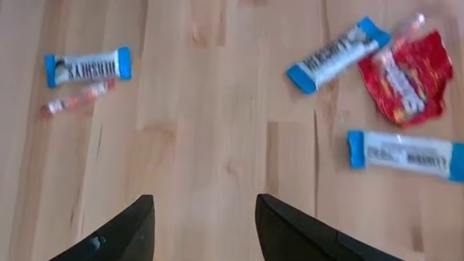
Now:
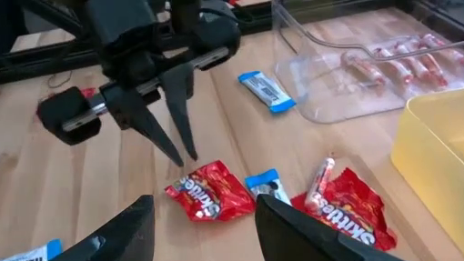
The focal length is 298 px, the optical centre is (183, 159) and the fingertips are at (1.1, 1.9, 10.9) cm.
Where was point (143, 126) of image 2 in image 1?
out of view
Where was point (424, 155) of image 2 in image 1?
out of view
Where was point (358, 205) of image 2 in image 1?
[425, 71]
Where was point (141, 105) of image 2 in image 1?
out of view
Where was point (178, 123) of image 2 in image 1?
out of view
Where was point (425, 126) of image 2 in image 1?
out of view
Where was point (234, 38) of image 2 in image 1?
out of view
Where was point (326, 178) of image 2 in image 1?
[406, 37]
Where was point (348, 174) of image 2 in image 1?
[432, 37]
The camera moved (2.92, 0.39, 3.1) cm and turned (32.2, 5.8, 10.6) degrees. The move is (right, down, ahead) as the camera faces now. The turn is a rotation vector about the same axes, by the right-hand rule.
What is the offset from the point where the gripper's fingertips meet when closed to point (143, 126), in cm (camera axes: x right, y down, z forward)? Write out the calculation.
Match in image 1: out of view, so can't triangulate
Depth ≈ 25.3 cm
Right of the camera = (x - centre x) × depth / focal length = (143 - 183) × 25.3 / 298 = -3.4 cm
Down from the camera = (y - centre y) × depth / focal length = (126 - 159) × 25.3 / 298 = -2.8 cm
From the fingertips = (right, down, depth) - fingertips = (-3.4, -2.8, 25.3) - (1.1, 1.9, 10.9) = (-4.5, -4.7, 14.4) cm
Between the fingers? no
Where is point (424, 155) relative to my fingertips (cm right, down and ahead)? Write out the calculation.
Match in image 1: out of view, so can't triangulate
Depth ≈ 25.3 cm
Right of the camera ≈ 20.8 cm
Down from the camera ≈ -0.4 cm
From the fingertips = (right, down, depth) - fingertips = (20.8, -0.4, 25.3) - (1.1, 1.9, 10.9) = (19.7, -2.3, 14.4) cm
Between the fingers? no
